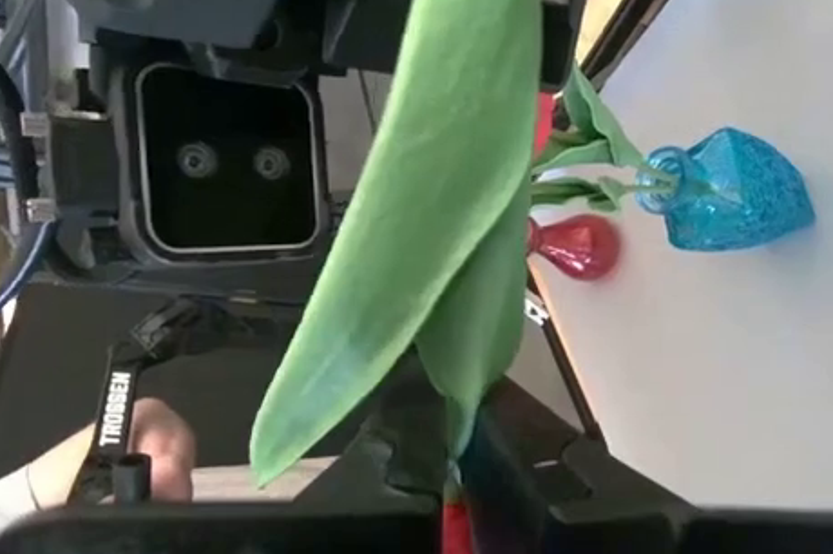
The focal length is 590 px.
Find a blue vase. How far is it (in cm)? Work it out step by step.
Location: (736, 203)
Edges: (704, 140), (738, 249)
Size in the image = √((738 - 704)² + (249 - 140)²) = 114 px
Actual size ≈ 7.8 cm
Depth = focal length × actual size / size in the image = 590 × 7.8 / 114 = 40.4 cm
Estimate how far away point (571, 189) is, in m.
0.291
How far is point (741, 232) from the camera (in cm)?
38.7
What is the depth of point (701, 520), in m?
0.035
